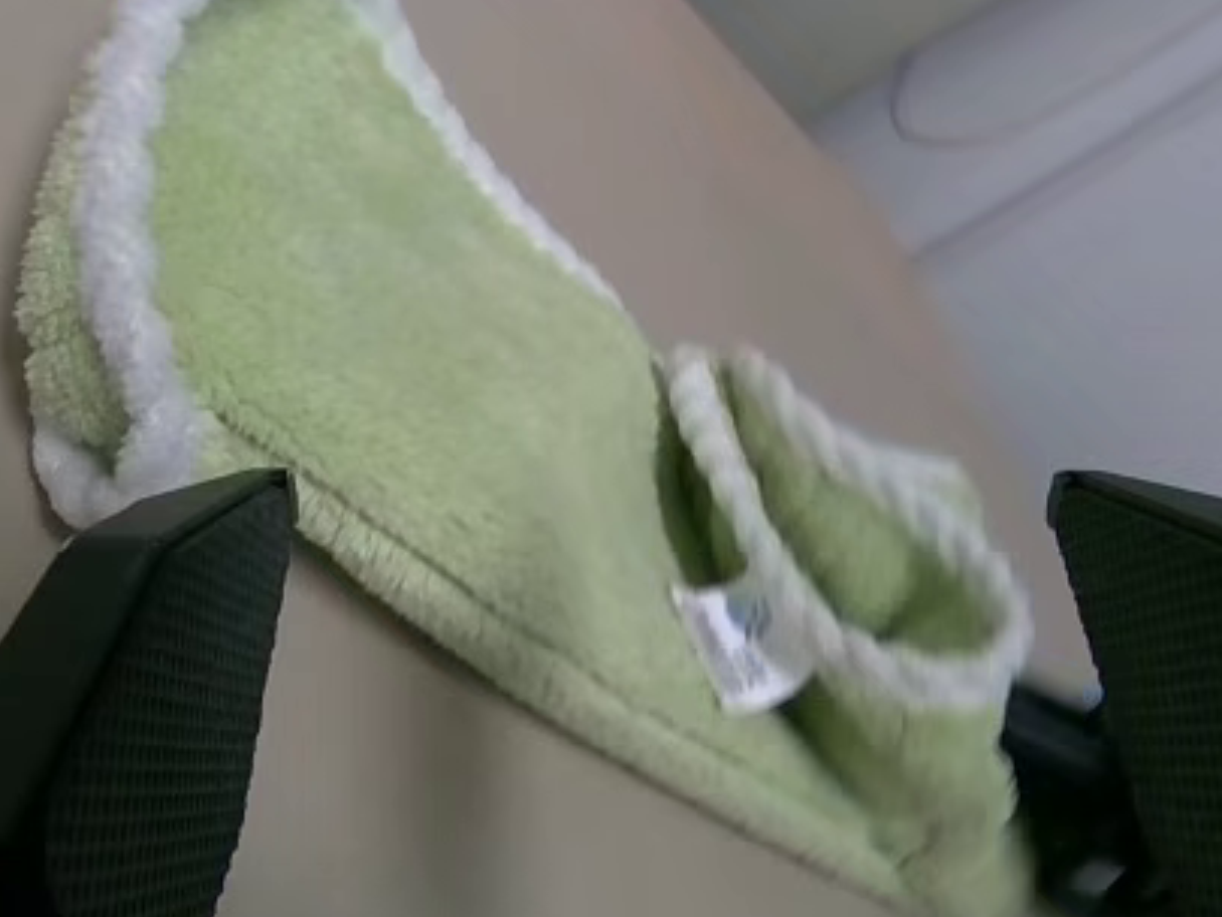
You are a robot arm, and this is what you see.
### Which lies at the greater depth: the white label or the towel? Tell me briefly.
I think the white label.

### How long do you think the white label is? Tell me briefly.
0.026 meters or so.

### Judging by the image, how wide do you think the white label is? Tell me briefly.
About 0.017 meters across.

